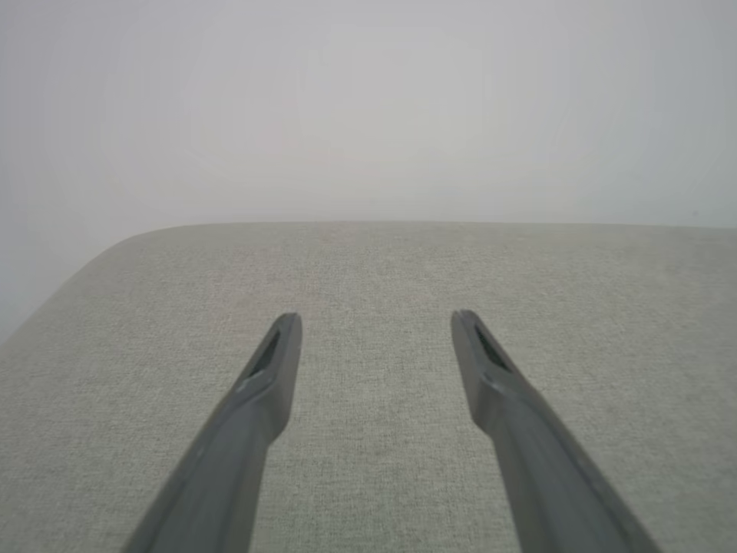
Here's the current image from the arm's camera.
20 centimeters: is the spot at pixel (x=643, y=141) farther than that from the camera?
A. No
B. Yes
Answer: B
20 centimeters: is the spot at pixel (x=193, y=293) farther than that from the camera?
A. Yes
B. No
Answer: A
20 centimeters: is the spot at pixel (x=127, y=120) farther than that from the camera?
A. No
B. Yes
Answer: B
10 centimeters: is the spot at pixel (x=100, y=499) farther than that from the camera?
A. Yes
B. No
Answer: A
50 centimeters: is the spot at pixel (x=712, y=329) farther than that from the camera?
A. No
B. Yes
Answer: A
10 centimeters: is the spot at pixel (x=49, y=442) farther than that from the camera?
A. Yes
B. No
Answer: A
